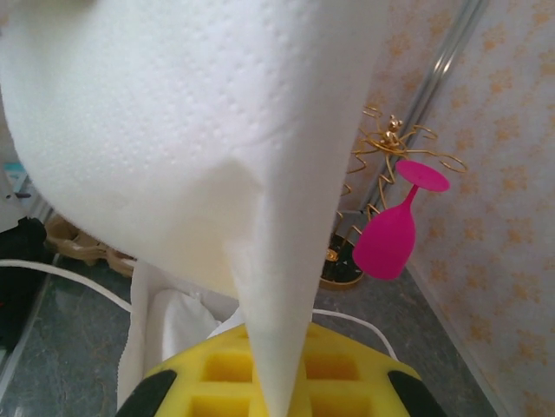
lens-to-spot at pixel (x=504, y=54) distance	0.63m
the spot at pixel (x=399, y=95) to the spot at pixel (x=44, y=328) straight line	0.81m
the spot at pixel (x=438, y=331) z distance from camera	0.65m
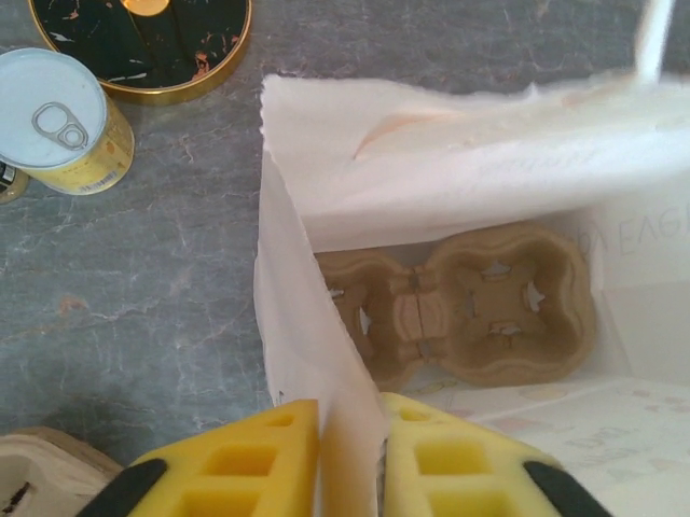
lens-to-spot at pixel (x=223, y=465) distance	0.07m
the spot at pixel (x=374, y=338) to the spot at pixel (x=595, y=245) straight line	0.14m
the spot at pixel (x=361, y=451) z distance from camera	0.07m
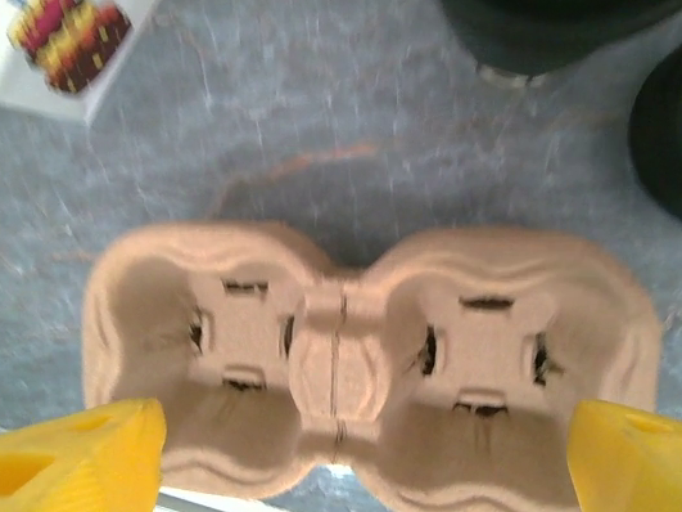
lens-to-spot at pixel (x=7, y=371) distance	0.30m
the spot at pixel (x=125, y=180) to the spot at pixel (x=197, y=290) straight line	0.09m
the spot at pixel (x=71, y=81) z distance from camera	0.25m
